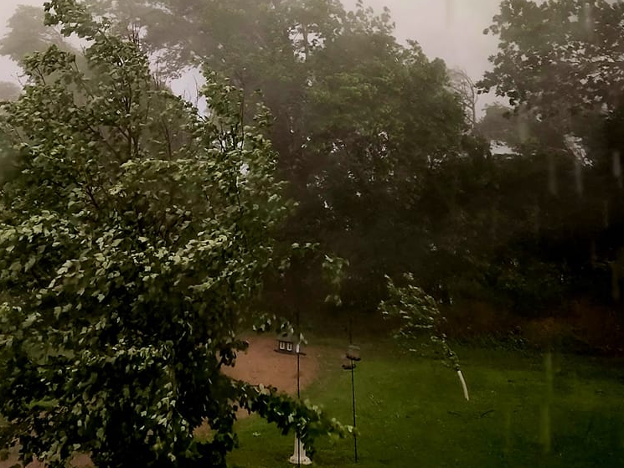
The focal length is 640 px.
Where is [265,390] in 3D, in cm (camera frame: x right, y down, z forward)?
(-59, 187, 799)

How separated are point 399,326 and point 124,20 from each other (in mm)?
11867

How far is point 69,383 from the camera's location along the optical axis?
5.05 meters

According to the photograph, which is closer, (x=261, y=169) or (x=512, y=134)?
(x=261, y=169)

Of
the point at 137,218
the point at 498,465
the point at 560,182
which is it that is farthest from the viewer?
the point at 560,182

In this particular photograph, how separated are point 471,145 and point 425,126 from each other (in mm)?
1172

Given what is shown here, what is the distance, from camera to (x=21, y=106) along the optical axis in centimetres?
584

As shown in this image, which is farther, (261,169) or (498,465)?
(498,465)

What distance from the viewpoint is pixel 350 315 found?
47.2 feet

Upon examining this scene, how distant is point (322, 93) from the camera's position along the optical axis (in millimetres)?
15682

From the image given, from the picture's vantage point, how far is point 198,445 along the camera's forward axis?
19.6ft

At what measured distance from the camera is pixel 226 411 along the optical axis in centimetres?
597

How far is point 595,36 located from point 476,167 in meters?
3.69

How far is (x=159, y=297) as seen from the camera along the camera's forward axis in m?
5.33

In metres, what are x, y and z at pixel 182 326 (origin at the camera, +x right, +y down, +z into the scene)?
(-1.13, 0.80, 5.56)

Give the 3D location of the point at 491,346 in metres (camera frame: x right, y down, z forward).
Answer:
(3.37, 2.10, 13.22)

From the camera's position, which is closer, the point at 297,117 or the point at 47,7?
the point at 47,7

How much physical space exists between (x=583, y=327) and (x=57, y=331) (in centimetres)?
1075

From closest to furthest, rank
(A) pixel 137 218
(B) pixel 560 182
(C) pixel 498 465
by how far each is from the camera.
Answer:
1. (A) pixel 137 218
2. (C) pixel 498 465
3. (B) pixel 560 182

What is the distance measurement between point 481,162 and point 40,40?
13433mm

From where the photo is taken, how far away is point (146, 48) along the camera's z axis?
54.9 ft

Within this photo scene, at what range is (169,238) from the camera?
601 cm

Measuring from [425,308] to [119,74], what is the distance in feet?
30.5
